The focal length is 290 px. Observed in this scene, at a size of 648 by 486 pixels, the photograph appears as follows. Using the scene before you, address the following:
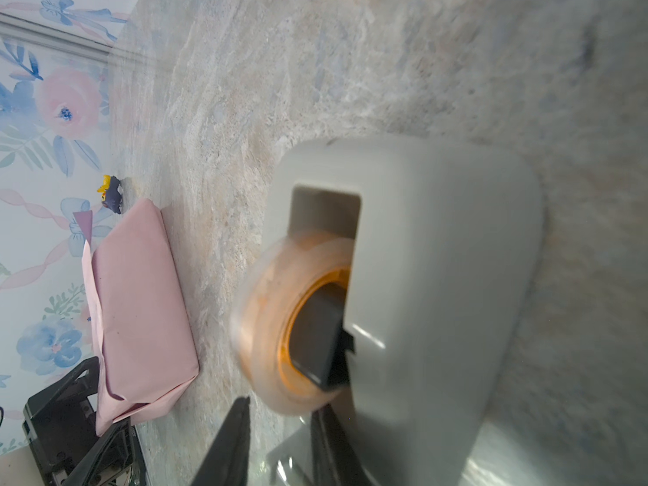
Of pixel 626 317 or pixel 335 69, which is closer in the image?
pixel 626 317

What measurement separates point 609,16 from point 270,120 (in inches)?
5.19

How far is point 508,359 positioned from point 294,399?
0.061 m

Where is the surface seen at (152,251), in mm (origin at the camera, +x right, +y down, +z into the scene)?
(-183, 9, 288)

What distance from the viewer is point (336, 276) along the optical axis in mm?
76

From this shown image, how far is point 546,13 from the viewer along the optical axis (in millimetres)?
82

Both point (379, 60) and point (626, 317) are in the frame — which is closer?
point (626, 317)

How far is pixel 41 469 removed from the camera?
247 millimetres

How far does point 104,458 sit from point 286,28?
385 millimetres

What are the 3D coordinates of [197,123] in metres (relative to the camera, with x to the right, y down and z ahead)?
(-0.110, -0.097, 0.242)

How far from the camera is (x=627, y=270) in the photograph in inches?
2.92

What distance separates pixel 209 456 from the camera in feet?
0.222

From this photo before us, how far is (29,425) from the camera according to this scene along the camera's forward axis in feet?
0.837

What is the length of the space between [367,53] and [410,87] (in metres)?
0.026

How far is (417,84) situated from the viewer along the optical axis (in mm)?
105

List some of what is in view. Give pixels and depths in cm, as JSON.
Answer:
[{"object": "orange-cored tape roll", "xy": [269, 321], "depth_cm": 6.7}]

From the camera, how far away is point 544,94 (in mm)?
82

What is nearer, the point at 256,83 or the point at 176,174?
the point at 256,83
